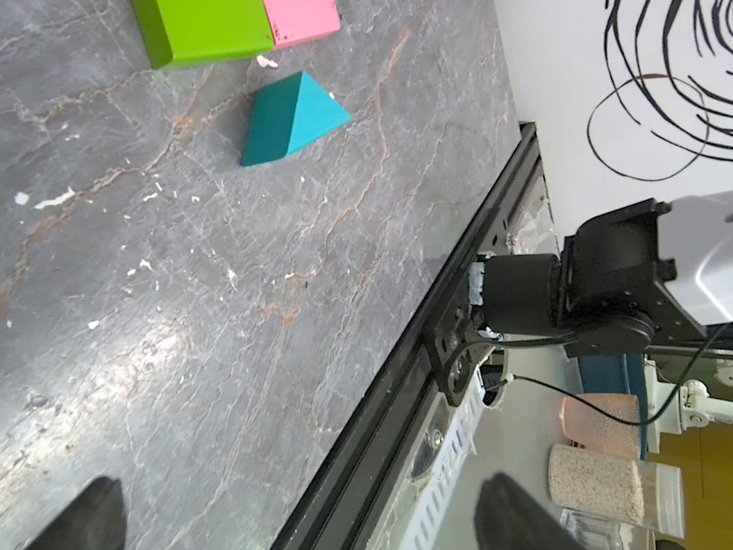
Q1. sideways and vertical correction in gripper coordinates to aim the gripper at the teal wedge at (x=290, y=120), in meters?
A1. It's 0.003 meters to the left and 0.036 meters up.

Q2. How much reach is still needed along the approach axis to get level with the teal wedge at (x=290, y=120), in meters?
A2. Roughly 0.142 meters ahead of the tips.

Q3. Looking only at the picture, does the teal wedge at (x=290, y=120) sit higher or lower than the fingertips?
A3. In the picture, the teal wedge at (x=290, y=120) appears higher than the fingertips.

